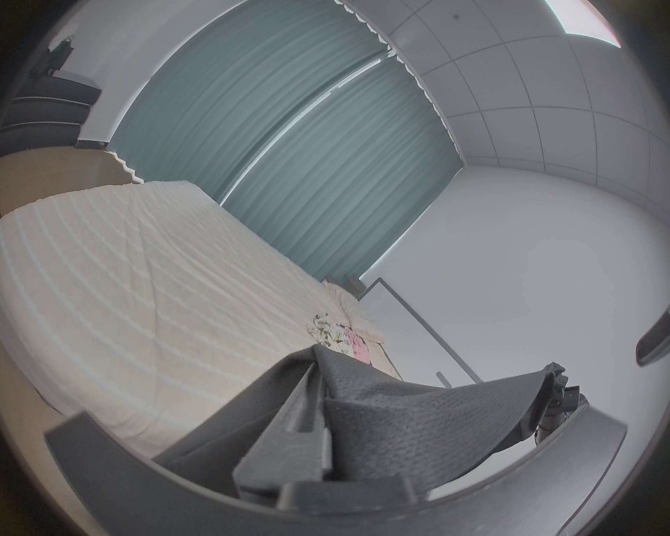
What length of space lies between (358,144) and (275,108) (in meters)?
0.895

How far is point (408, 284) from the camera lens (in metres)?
1.744

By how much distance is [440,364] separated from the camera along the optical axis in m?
1.073

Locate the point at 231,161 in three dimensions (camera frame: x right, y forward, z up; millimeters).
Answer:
(-955, 1392, 982)

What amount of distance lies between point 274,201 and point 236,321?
1.418 metres

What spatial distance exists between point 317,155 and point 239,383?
184.5cm

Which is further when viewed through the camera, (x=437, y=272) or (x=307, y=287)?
(x=437, y=272)

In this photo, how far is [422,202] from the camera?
214.6cm

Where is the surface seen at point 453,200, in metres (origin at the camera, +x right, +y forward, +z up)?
(1.482, 1.915, 0.838)

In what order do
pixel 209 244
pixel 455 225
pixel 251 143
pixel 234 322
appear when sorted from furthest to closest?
pixel 455 225, pixel 251 143, pixel 209 244, pixel 234 322

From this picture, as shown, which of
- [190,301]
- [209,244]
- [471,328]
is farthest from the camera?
[471,328]

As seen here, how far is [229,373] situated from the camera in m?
0.387

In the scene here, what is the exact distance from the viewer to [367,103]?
1.458m

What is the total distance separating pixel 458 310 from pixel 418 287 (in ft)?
1.518

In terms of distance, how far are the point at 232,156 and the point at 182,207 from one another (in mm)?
926

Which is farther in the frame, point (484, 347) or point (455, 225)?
point (455, 225)

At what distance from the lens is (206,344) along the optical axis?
39.7 centimetres

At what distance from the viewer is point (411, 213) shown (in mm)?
2173

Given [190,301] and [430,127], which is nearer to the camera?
[190,301]

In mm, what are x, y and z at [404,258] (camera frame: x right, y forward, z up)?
(806, 1985, 102)

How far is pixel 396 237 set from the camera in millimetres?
2265

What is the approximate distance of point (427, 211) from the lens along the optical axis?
7.063ft

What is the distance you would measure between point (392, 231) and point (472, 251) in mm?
1009
